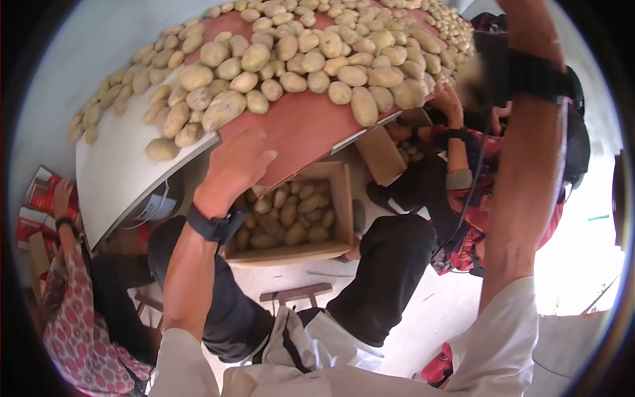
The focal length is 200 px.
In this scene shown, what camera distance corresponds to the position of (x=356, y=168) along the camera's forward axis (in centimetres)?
100.6

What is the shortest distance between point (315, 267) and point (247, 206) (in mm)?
379

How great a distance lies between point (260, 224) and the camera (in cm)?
71.8

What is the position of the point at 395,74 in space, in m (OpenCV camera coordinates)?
(0.205, -0.332, 0.431)

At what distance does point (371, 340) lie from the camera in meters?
0.370

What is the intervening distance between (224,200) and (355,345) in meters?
0.400

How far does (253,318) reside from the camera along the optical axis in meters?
0.387

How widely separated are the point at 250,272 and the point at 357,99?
2.378ft

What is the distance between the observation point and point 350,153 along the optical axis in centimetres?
101.5

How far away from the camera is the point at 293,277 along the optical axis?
0.794 meters

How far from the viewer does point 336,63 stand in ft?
1.491

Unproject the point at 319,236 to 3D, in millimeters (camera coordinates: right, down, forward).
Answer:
(4, 133, 756)

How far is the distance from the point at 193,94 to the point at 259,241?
54.2 cm

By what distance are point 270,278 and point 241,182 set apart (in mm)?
631

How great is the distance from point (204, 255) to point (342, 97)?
1.447 ft

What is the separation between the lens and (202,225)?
226mm

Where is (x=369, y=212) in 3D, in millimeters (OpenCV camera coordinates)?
(223, 50, 856)

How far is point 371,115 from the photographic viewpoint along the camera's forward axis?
444 millimetres
